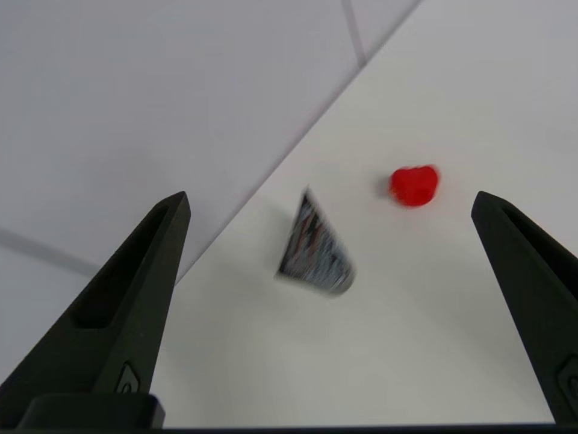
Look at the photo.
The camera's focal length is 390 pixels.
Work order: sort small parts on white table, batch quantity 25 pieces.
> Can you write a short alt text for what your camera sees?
Two dark gripper fingers frame a tapered silvery object and a small red object on a white surface.
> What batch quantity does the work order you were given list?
The work order lists a batch quantity of 25 pieces.
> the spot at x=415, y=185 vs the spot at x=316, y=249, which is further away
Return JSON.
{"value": "spot at x=415, y=185"}
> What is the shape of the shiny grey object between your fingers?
Roughly a cone or wedge
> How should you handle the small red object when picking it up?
Grip it gently from both sides
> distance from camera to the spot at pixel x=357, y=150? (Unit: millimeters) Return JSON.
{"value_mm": 481}
